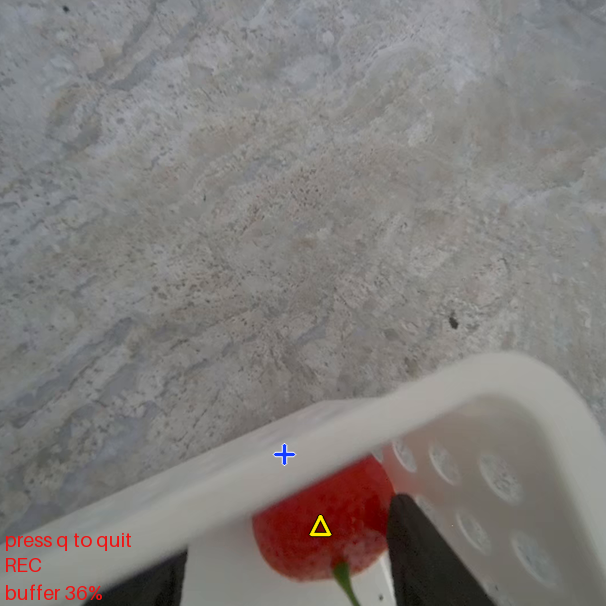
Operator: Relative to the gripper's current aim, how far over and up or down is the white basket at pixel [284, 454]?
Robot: 0.1cm to the left; 4.5cm up
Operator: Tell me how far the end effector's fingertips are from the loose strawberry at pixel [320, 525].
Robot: roughly 0.9cm
